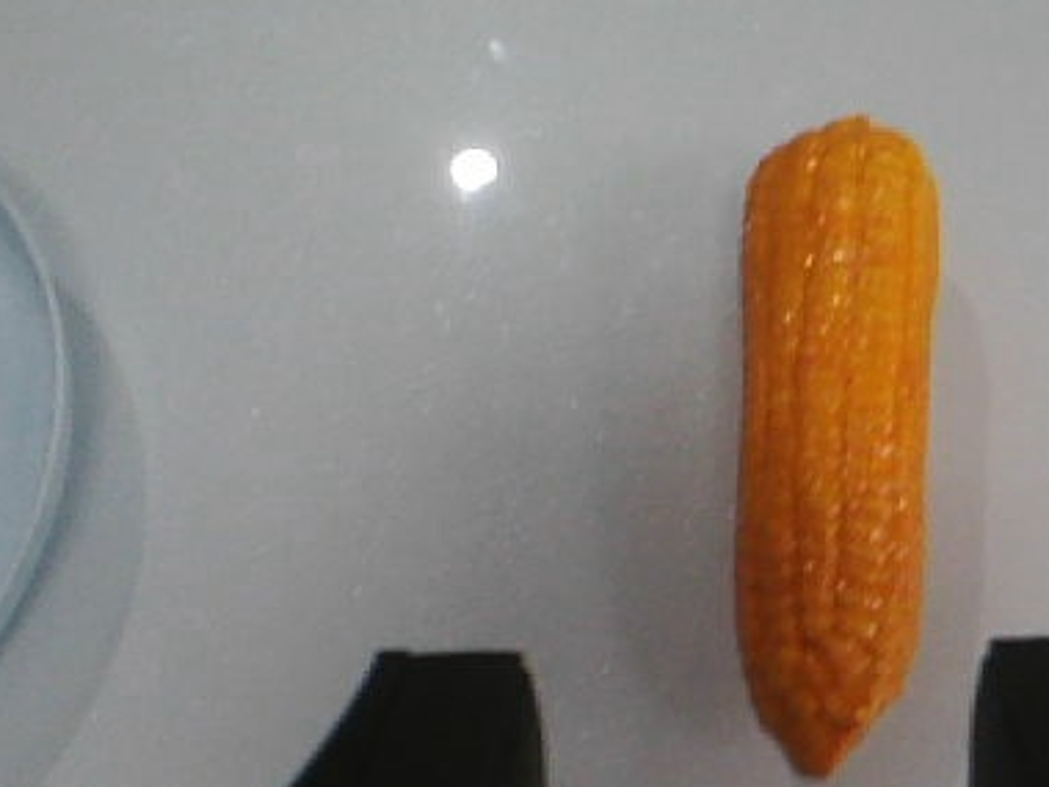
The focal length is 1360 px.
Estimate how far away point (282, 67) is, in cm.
36.3
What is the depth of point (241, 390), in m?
0.331
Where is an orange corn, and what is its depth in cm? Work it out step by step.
Position in the image: (843, 202)
Edge pixels: (830, 772), (843, 120)
Size in the image = √((843 − 830)² + (772 − 120)²) = 652 px
Actual size ≈ 13.7 cm
Distance from the camera = focal length × actual size / size in the image = 1360 × 13.7 / 652 = 28.6 cm
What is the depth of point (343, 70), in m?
0.361
